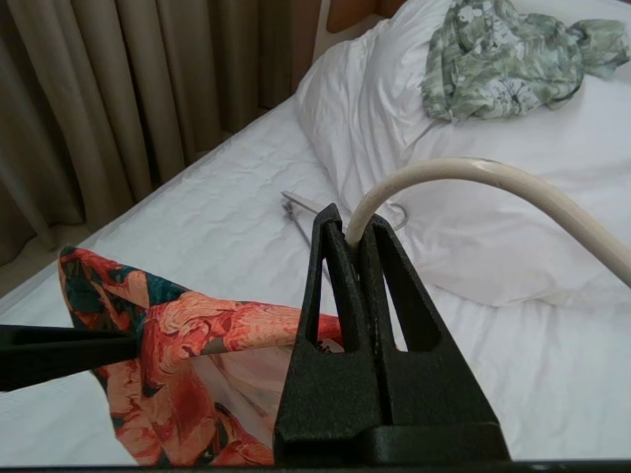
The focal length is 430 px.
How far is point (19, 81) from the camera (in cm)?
129.7
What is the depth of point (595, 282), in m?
0.90
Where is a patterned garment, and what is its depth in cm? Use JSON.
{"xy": [509, 59], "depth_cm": 83.9}
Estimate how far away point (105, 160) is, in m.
1.50
